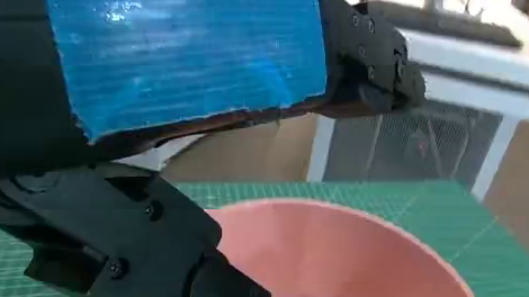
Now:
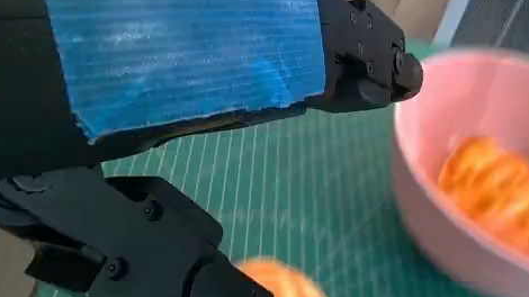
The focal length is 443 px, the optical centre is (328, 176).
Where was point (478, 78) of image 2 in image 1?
[281, 220]
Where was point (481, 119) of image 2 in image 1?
[296, 263]
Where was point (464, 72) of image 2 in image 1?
[261, 218]
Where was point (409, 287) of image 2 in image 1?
out of view
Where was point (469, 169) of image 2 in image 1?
out of view
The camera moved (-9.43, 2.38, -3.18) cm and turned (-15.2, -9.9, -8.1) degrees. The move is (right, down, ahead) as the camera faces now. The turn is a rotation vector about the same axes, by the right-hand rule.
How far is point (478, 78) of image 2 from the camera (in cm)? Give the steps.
In image 1: (281, 220)
Lens distortion: small
Corrected for the turn = (281, 220) rotated by (15.2, 9.9, 8.1) degrees = (361, 100)
Shift in x = 361 - 478 = -117 px
Pixels from centre = 361 - 328 = 33 px
Depth = (focal length * move right - pixels from centre * move ahead) / shift = (443 * (-9.43) - 33 * (-3.18)) / (-117) = (-4177.49 - (-104.94)) / (-117) = -4072.55 / (-117) = 34.8 cm
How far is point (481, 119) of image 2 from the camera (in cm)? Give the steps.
In image 1: (296, 263)
Lens distortion: small
Corrected for the turn = (296, 263) rotated by (15.2, 9.9, 8.1) degrees = (369, 145)
Shift in x = 369 - 481 = -112 px
Pixels from centre = 369 - 328 = 41 px
Depth = (focal length * move right - pixels from centre * move ahead) / shift = (443 * (-9.43) - 41 * (-3.18)) / (-112) = (-4177.49 - (-130.38)) / (-112) = -4047.11 / (-112) = 36.1 cm
